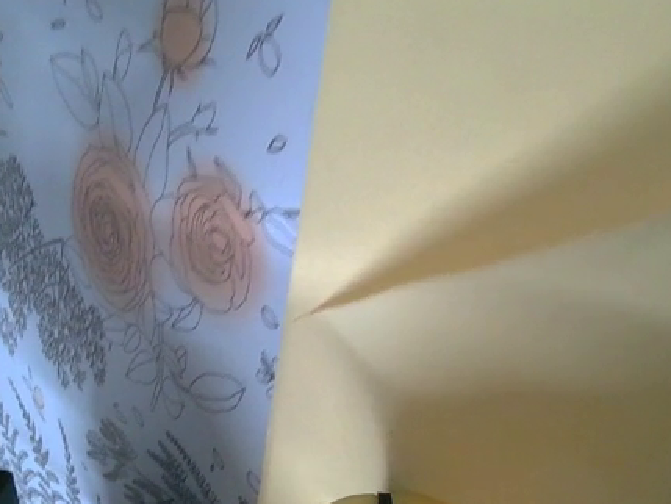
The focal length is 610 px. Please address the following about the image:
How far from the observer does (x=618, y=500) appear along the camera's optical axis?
66mm

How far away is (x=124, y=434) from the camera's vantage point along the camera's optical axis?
162 millimetres

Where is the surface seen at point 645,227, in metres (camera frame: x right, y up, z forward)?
(0.031, 0.002, 0.060)

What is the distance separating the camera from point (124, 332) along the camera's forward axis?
15.1 cm

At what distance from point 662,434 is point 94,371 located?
0.147 m

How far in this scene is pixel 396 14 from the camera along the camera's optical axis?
79 millimetres

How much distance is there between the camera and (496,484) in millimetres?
77

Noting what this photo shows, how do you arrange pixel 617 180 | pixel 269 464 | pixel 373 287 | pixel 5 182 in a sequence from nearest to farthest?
pixel 617 180
pixel 373 287
pixel 269 464
pixel 5 182

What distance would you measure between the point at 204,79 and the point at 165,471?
0.306 feet

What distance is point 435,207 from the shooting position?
7.8 cm

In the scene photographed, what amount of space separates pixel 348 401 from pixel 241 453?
4.0cm

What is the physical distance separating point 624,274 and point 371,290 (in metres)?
0.036

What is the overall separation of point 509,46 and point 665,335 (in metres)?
0.036

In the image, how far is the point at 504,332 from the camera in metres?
0.073

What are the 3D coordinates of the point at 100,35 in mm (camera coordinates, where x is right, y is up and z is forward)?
(-49, 46, 135)

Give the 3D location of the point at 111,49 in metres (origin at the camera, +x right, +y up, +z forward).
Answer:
(-0.046, 0.042, 0.133)

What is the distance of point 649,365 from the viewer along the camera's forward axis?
61 millimetres

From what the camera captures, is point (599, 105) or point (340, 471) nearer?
point (599, 105)

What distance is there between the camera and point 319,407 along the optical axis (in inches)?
3.87

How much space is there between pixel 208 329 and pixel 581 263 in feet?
0.262

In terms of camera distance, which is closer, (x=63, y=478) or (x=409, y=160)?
(x=409, y=160)

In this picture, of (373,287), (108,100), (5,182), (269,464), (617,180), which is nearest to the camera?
(617,180)

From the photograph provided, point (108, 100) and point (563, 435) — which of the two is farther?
point (108, 100)
